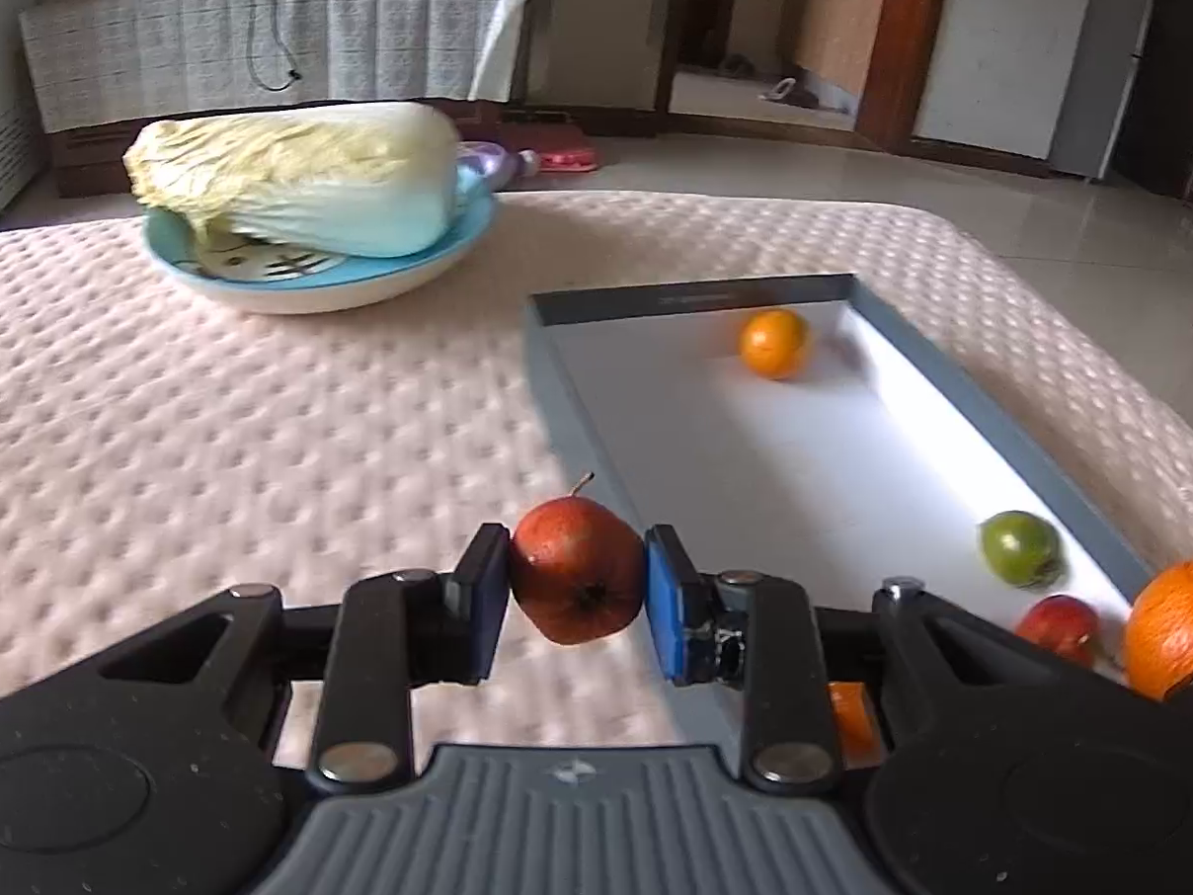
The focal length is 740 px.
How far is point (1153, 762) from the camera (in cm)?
4.8
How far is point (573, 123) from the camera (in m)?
2.011
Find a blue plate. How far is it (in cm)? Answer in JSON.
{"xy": [265, 288], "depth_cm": 32.4}
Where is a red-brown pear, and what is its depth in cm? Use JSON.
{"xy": [578, 585], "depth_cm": 13.6}
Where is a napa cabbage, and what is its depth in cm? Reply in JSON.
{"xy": [304, 185], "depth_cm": 35.0}
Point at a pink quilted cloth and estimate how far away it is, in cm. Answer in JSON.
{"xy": [87, 442], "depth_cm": 26.1}
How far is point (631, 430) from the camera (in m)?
0.301
